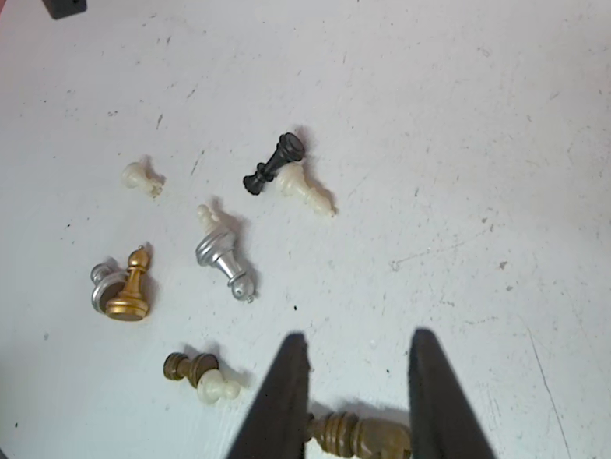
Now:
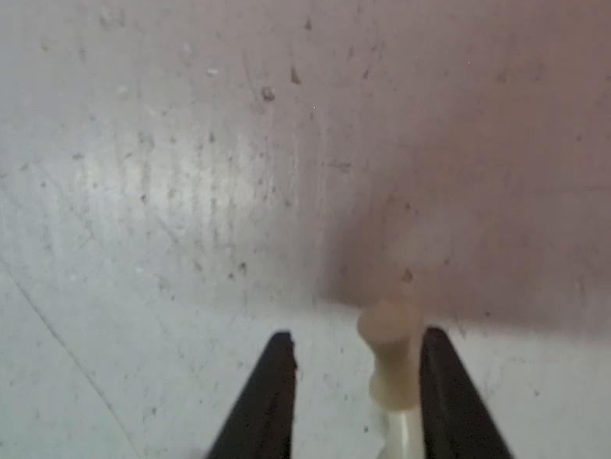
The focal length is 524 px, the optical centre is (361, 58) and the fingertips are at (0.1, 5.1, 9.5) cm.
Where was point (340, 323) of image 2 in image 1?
out of view
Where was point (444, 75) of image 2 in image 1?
out of view
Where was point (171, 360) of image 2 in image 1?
out of view
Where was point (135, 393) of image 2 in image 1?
[584, 441]
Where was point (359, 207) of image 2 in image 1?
out of view
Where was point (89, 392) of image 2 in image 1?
[556, 430]
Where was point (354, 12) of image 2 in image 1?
out of view
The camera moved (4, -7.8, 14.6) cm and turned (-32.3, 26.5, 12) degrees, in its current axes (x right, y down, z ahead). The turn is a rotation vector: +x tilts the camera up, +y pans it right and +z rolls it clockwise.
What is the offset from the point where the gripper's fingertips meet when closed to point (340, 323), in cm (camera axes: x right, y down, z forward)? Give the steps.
Match in image 1: out of view, so can't triangulate
Depth by eye ≈ 11.4 cm
Right of the camera ≈ -0.5 cm
Down from the camera ≈ 5.4 cm
From the fingertips = (right, down, depth) - fingertips = (-0.5, 5.4, 11.4) - (0.1, 5.1, 9.5) = (-0.6, 0.3, 1.9) cm
Between the fingers? no
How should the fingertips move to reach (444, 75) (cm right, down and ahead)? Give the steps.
Match in image 1: out of view, so can't triangulate
Depth by eye ≈ 9.9 cm
Right of the camera = (x - centre x) × depth / focal length = (444 - 361) × 9.9 / 524 = 1.6 cm
Down from the camera = (y - centre y) × depth / focal length = (75 - 58) × 9.9 / 524 = 0.3 cm
From the fingertips = (right, down, depth) - fingertips = (1.6, 0.3, 9.9) - (0.1, 5.1, 9.5) = (1.5, -4.8, 0.4) cm
Between the fingers? no
